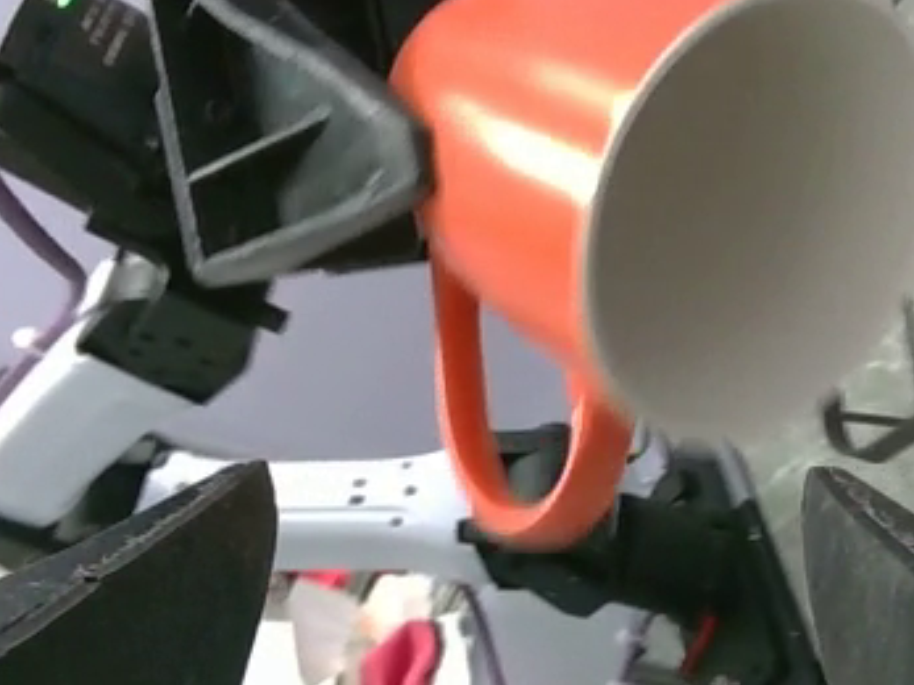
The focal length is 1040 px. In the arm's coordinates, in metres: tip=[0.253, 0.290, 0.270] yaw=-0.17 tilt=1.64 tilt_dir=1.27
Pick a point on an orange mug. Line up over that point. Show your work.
Orange mug: pixel (688, 151)
Going straight down, the gripper lands: right of the image
Gap right in the image ≈ 0.034 m, after correcting for the viewing angle (in raw pixels, the point is left of the landing spot)
Gap up in the image ≈ 0.049 m
Image right, in the arm's axes = (cos(yaw), sin(yaw)) = (cos(-0.17), sin(-0.17)) = (0.986, -0.169)
Image up, in the arm's axes = (-sin(yaw), cos(yaw)) = (0.169, 0.986)
Move = gap right · image right + gap up · image up = 0.034 · (0.986, -0.169) + 0.049 · (0.169, 0.986) = (0.042, 0.043) m
New position = tip + move = (0.253, 0.290) + (0.042, 0.043) = (0.295, 0.333) m
Distance to move = √(0.042² + 0.043²) = 0.060 m
Lined up before moving (within 0.02 m)? 0.060 ≥ 0.02, so no
